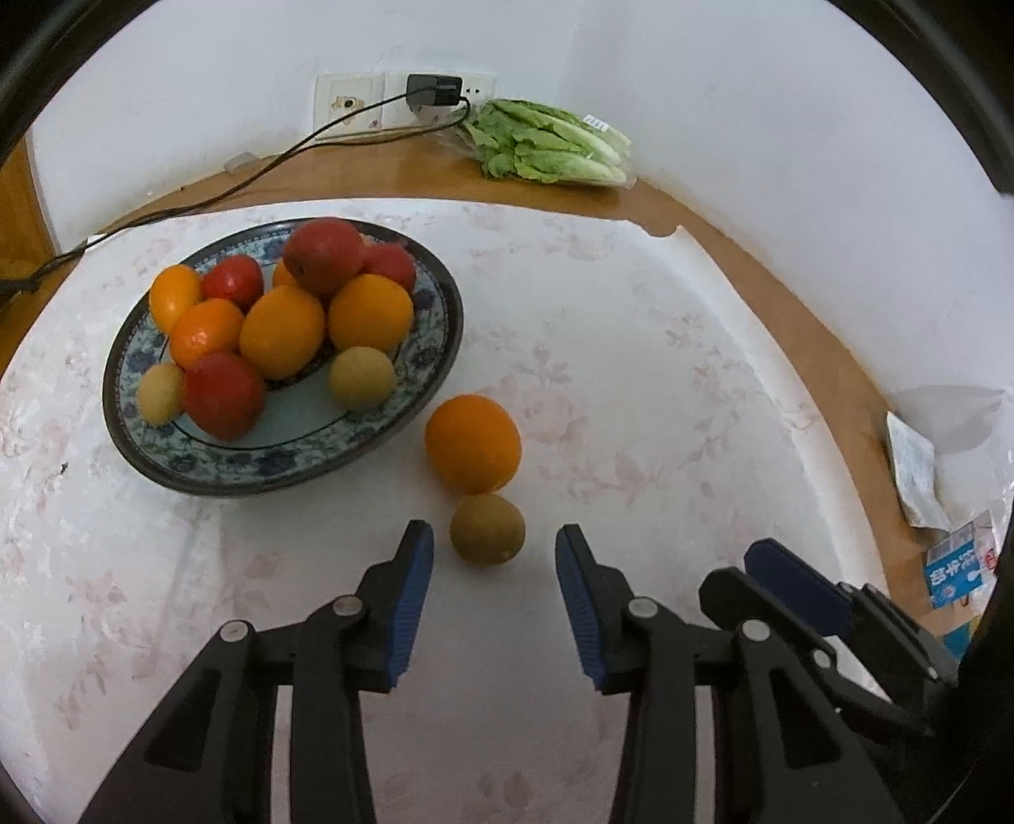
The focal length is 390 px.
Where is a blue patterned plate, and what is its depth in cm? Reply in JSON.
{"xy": [406, 412], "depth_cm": 13.0}
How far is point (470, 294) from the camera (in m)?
0.20
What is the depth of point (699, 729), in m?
0.10
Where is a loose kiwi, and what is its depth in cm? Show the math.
Position in the image: (487, 528)
Edge pixels: (449, 534), (525, 526)
Apparent span = √((525 − 449)² + (534 − 526)²) = 76 px
Physical span ≈ 2.4 cm
Distance = focal length × physical span ÷ apparent span = 390 × 2.4 ÷ 76 = 12.3 cm
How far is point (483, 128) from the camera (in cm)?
32.3
